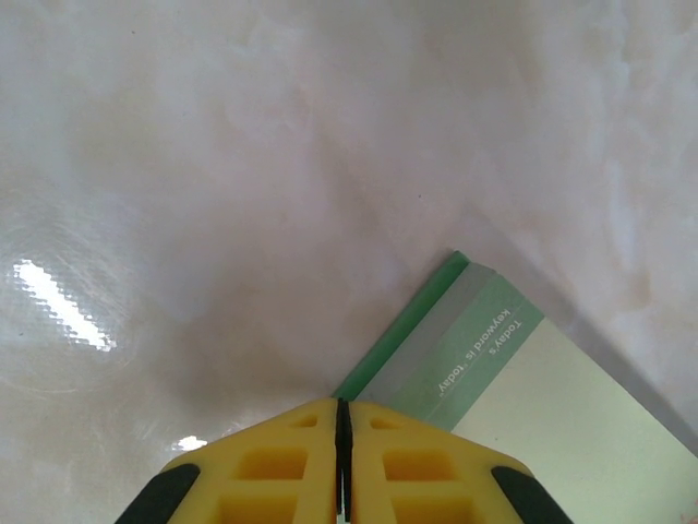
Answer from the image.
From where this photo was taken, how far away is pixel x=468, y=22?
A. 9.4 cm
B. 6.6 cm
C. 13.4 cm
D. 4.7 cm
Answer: A
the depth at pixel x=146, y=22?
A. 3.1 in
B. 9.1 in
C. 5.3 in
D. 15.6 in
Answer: A
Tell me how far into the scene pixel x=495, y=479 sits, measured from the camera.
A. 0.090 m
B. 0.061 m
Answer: B
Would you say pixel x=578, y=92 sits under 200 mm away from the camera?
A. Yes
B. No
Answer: A
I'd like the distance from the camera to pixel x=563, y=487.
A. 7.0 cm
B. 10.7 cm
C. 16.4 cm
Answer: B
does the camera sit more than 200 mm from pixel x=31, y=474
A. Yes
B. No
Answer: B
